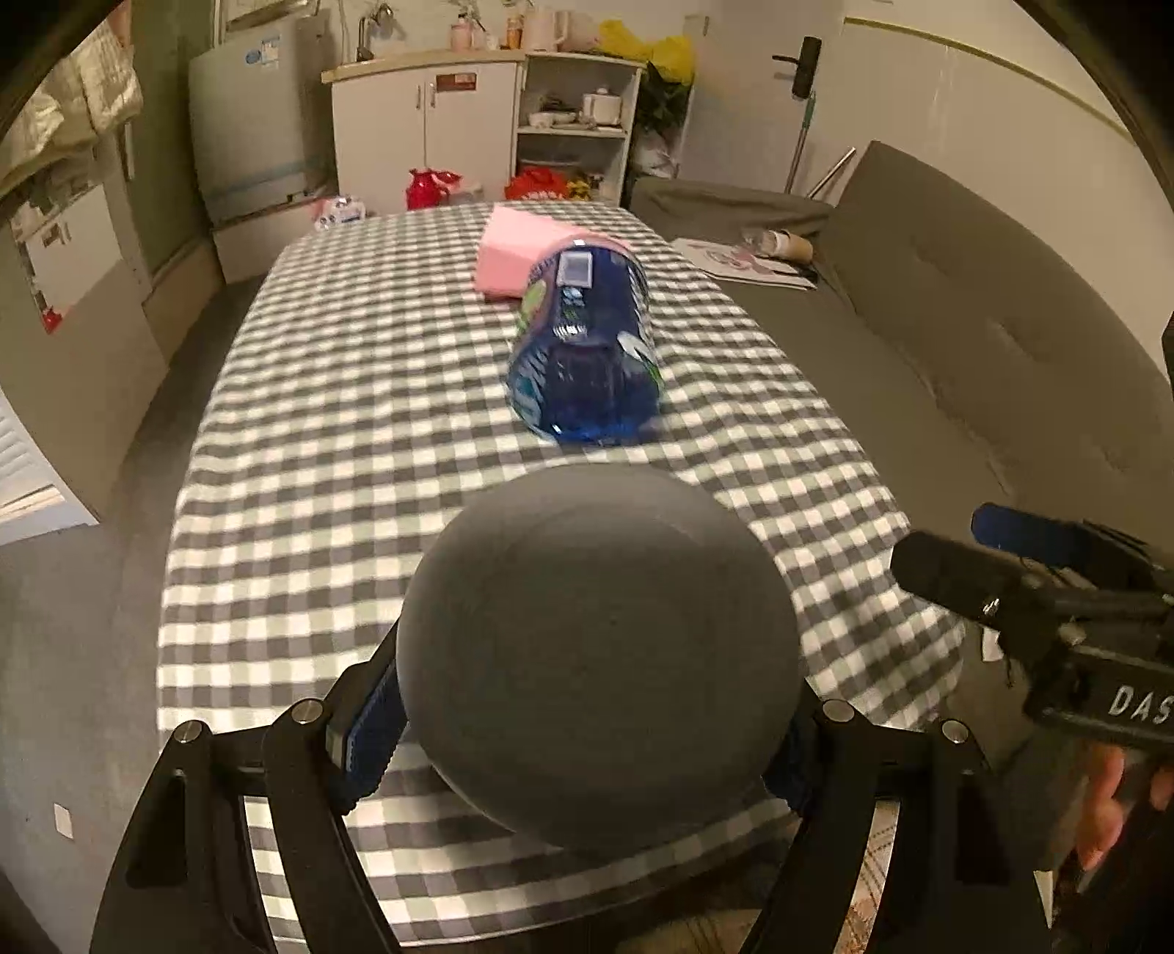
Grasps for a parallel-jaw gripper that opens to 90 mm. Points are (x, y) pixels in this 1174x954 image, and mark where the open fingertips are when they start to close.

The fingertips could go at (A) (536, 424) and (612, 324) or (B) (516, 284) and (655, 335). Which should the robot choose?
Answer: B

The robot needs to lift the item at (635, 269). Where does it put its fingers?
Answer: [[503, 318], [657, 332]]

